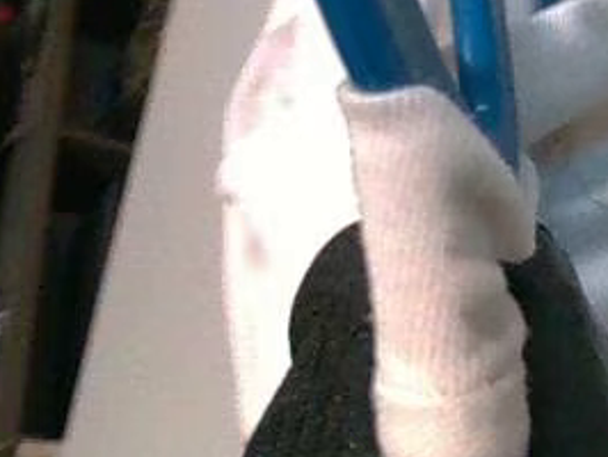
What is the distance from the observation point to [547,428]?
0.202 ft

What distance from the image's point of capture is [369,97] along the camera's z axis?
58mm

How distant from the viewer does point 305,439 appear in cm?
6.7

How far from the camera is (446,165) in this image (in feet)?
0.192

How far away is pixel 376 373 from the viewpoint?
0.065 m

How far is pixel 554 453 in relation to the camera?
0.060 m

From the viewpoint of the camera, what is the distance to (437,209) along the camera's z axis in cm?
5.9
